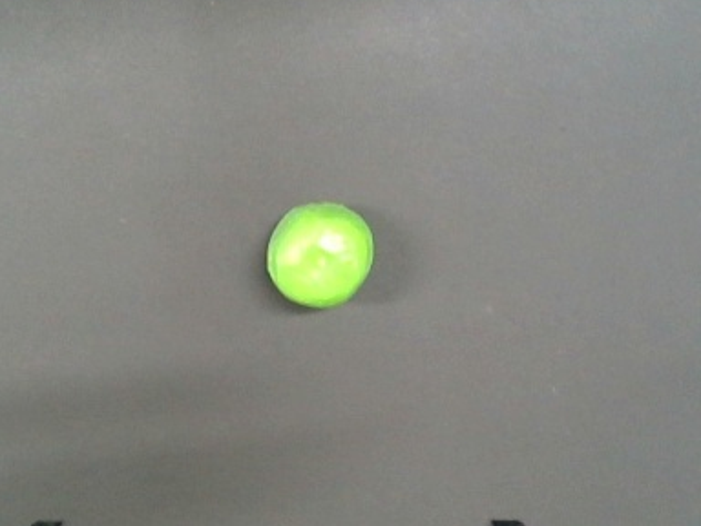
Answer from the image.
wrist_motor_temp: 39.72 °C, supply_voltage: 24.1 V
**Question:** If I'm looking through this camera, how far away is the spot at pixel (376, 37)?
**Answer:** Depth: 521mm.

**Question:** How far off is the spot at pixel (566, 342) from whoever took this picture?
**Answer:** Around 563mm.

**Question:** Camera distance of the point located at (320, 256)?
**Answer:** Approximately 476mm.

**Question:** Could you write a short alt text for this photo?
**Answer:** A bright green, shiny round object sits alone on a plain grey surface.

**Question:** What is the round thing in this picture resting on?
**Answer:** It is resting on a plain grey surface.

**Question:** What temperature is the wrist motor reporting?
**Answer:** 39.72 °C

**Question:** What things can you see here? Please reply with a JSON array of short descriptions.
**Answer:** ["bright green round object", "grey surface", "small dark tips at the bottom edge"]

